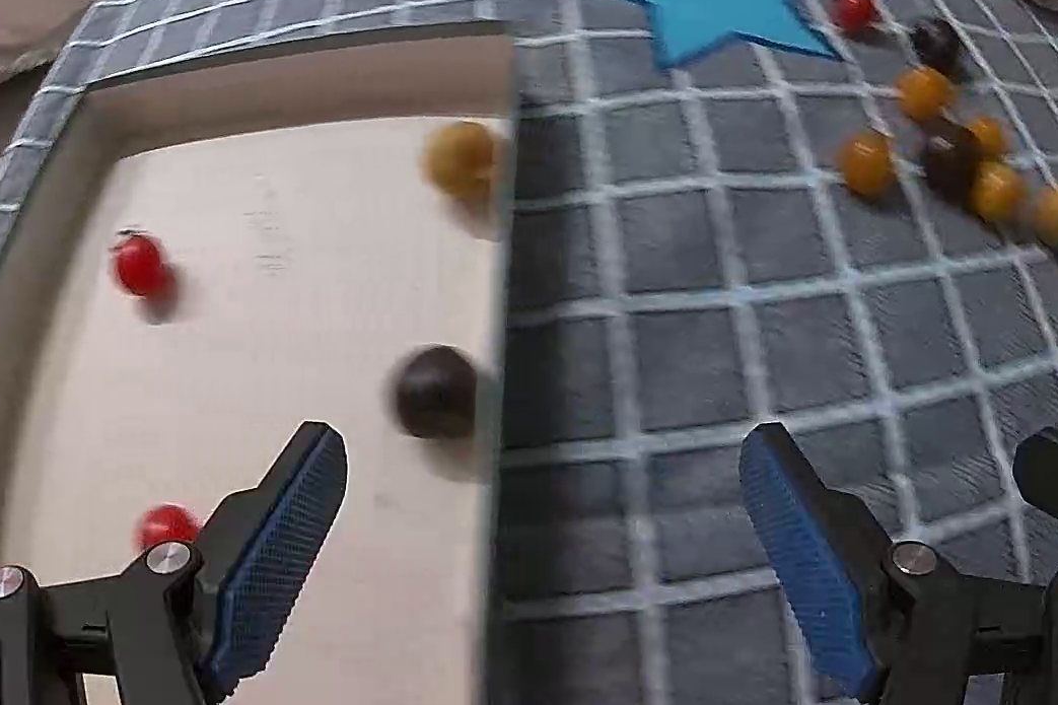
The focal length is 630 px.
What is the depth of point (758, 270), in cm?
19.1
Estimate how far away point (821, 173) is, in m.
0.21
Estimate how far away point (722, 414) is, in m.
0.17
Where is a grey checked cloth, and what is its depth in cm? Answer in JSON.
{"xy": [698, 301], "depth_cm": 18.7}
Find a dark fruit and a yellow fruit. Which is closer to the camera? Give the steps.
Dark fruit: at (434, 392), depth ≈ 15.5 cm
Yellow fruit: at (464, 158), depth ≈ 19.4 cm
Compare the depths: 15.5 < 19.4
Closer to the camera: dark fruit
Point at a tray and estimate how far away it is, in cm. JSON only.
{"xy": [292, 83], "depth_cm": 23.1}
